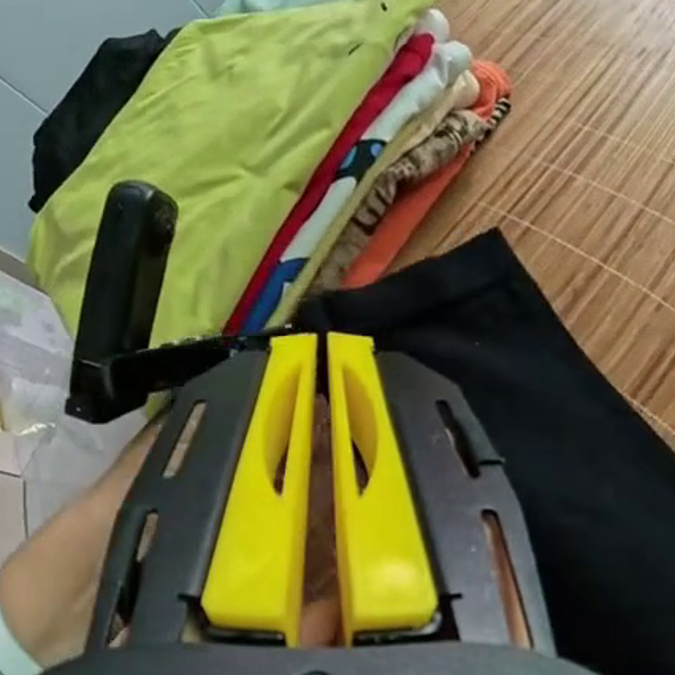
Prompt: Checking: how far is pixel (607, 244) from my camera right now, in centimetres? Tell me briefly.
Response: The distance between the lens and pixel (607, 244) is 33.7 centimetres.

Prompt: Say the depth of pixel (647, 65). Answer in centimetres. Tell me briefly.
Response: Relative to the camera, pixel (647, 65) sits at a depth of 37.7 centimetres.

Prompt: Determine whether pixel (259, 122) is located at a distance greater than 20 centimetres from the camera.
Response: yes

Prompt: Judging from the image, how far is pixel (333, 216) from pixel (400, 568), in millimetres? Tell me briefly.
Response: A straight line from pixel (333, 216) to pixel (400, 568) would be 321 millimetres long.

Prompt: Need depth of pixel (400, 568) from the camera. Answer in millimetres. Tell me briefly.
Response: The camera sees pixel (400, 568) at a depth of 64 millimetres.

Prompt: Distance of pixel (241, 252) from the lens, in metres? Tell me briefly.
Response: Pixel (241, 252) has a depth from the camera of 0.340 metres.

